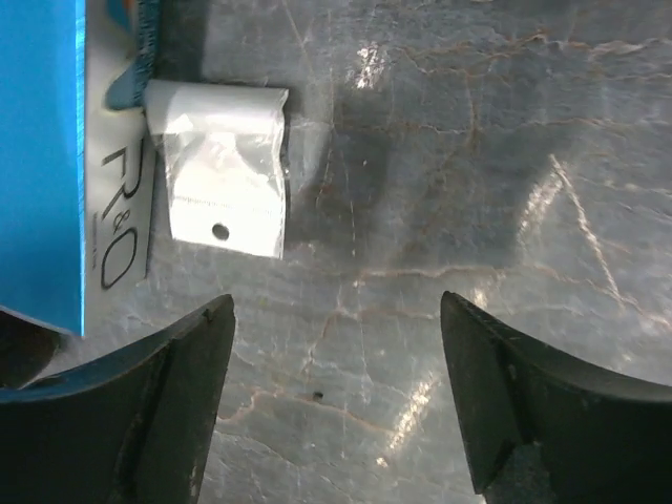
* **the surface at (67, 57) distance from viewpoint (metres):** 0.110
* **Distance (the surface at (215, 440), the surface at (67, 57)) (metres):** 0.216
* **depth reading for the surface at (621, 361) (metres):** 0.162
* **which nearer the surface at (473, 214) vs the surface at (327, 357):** surface at (473, 214)
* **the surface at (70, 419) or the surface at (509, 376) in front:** surface at (70, 419)
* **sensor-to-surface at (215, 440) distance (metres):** 0.248
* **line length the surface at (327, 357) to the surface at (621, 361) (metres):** 0.124
